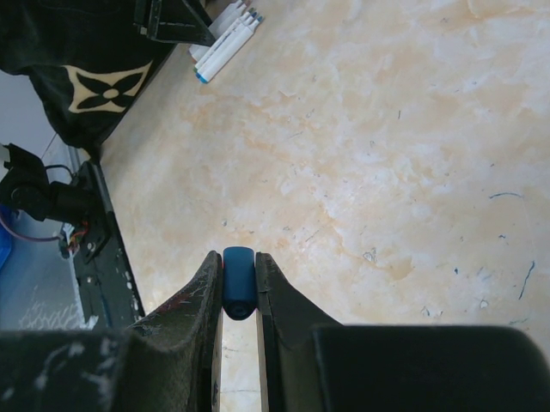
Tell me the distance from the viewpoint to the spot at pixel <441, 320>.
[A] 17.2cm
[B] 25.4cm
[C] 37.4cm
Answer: B
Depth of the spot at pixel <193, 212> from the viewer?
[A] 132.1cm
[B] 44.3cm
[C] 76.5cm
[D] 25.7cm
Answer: B
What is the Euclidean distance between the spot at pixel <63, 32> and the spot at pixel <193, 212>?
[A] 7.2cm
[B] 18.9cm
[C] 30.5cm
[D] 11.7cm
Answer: C
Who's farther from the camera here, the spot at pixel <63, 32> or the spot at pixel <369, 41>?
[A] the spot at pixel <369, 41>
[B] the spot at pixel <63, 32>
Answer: B
